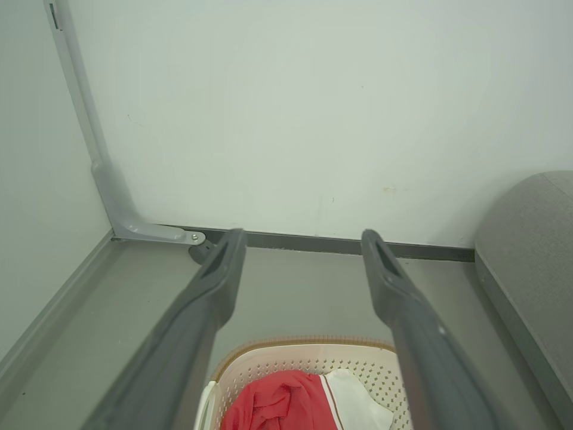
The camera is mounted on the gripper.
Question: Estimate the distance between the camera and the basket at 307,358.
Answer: 44.0 centimeters

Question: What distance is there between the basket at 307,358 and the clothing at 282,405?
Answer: 7.6 centimeters

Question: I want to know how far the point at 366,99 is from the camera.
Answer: 55.7 centimeters

